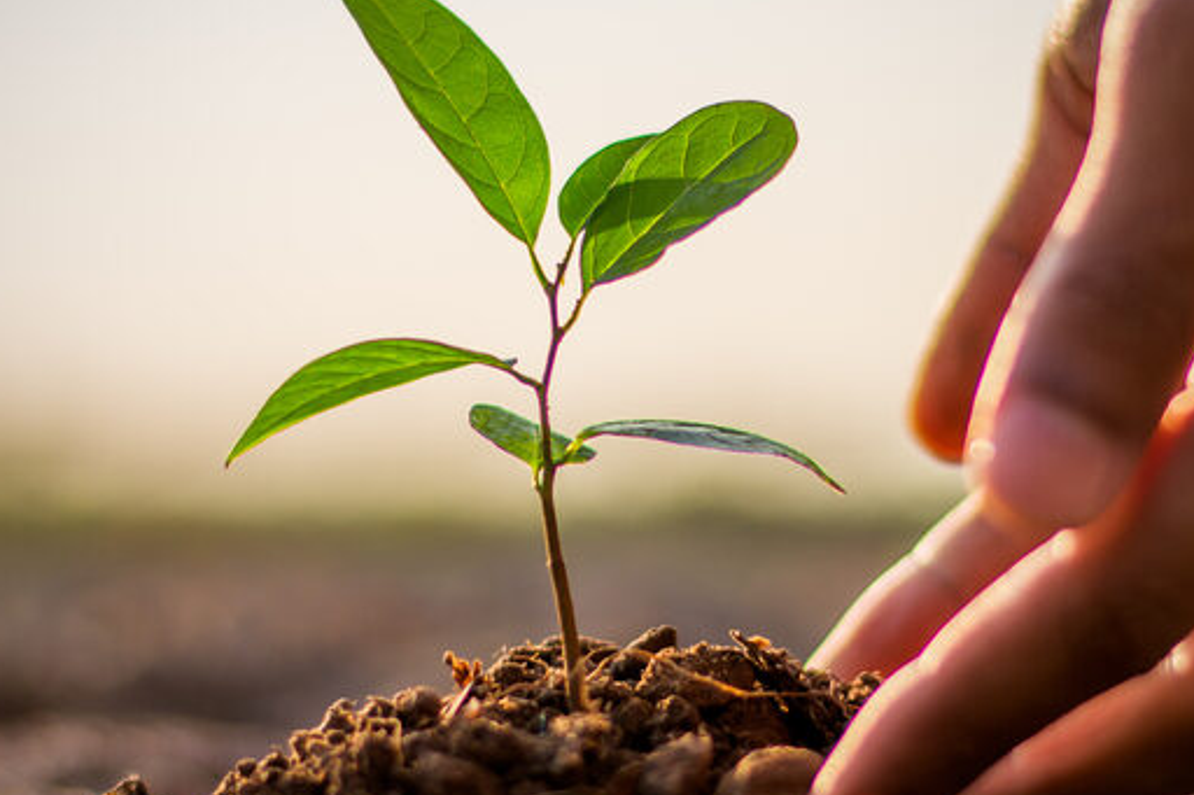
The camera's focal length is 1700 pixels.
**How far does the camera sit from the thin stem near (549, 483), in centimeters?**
22.8 cm

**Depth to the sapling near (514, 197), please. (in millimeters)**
231 mm

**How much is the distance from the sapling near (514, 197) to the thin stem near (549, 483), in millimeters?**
39 mm

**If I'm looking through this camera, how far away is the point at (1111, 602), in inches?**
8.3 in

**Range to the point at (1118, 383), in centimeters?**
19.7 cm

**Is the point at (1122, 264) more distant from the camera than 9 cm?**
yes

